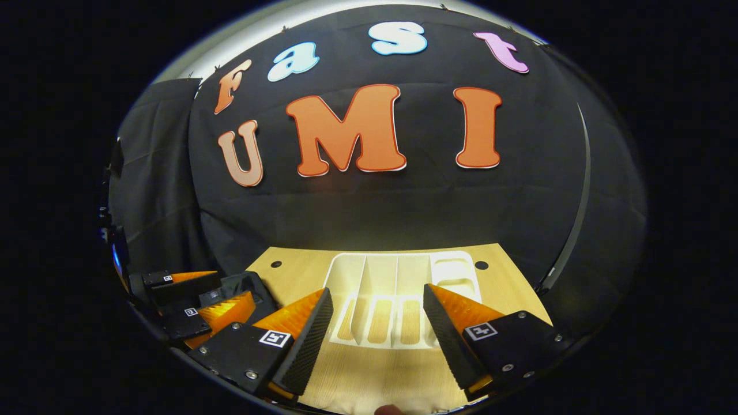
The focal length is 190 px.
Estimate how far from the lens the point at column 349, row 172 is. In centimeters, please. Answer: 52.5 cm
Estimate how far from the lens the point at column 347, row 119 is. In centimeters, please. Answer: 44.0 cm
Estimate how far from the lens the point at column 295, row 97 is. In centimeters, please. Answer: 42.1 cm
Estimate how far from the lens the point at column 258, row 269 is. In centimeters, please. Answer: 66.6 cm
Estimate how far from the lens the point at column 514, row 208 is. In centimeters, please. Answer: 49.8 cm
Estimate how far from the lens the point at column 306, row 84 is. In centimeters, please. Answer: 39.9 cm
